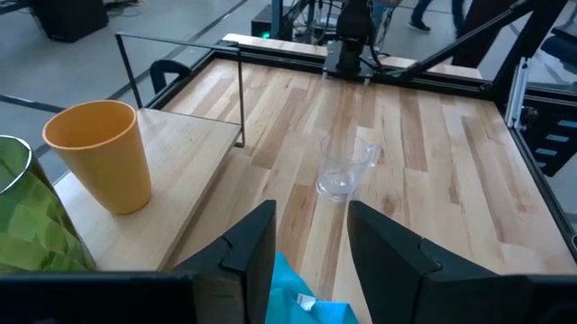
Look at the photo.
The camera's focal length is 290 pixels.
open gripper how much for the orange-tan cup, in centimetres? -> Roughly 8.0 cm
What's the biggest dimension of the orange-tan cup, in centimetres? -> Roughly 13.4 cm
What is the distance between the camera and the orange-tan cup, in centimetres? -> Roughly 33.3 cm
